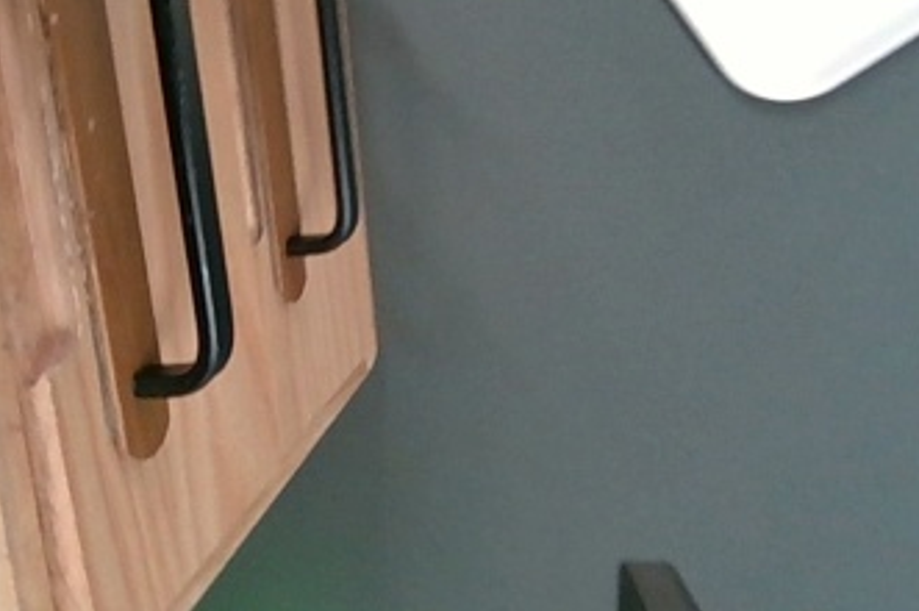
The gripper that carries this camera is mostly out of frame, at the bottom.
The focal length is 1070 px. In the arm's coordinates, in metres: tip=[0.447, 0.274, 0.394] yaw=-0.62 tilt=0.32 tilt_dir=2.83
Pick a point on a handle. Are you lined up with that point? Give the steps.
Handle: pixel (331, 40)
Spot straight below the gripper: (593, 141)
Offset right in the image ≈ -0.091 m
Offset up in the image ≈ 0.059 m
Image right, in the arm's axes = (cos(yaw), sin(yaw)) = (cos(-0.62), sin(-0.62)) = (0.814, -0.581)
Image up, in the arm's axes = (-sin(yaw), cos(yaw)) = (0.581, 0.814)
Move = offset right × image right + offset up × image up = -0.091 × (0.814, -0.581) + 0.059 × (0.581, 0.814) = (-0.040, 0.101) m
Target = tip + move = (0.447, 0.274) + (-0.040, 0.101) = (0.407, 0.375) m
Length of the move = √((-0.040)² + 0.101²) = 0.109 m
Lined up (within 0.02 m)? 0.109 ≥ 0.02, so no
